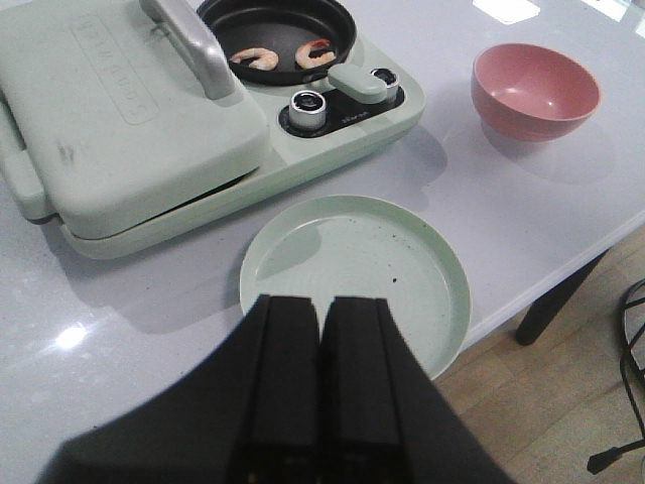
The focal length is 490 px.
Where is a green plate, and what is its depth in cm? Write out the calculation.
Pixel: (335, 246)
Edge pixels: (256, 236), (470, 311)
Size in pixels = √((470 - 256)² + (311 - 236)²) = 227 px
True size ≈ 18.4 cm
Distance from the camera = focal length · true size / size in pixels = 490 · 18.4 / 227 = 39.7 cm
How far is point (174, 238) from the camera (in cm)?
43.1
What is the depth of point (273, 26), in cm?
55.1
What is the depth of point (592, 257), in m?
0.46
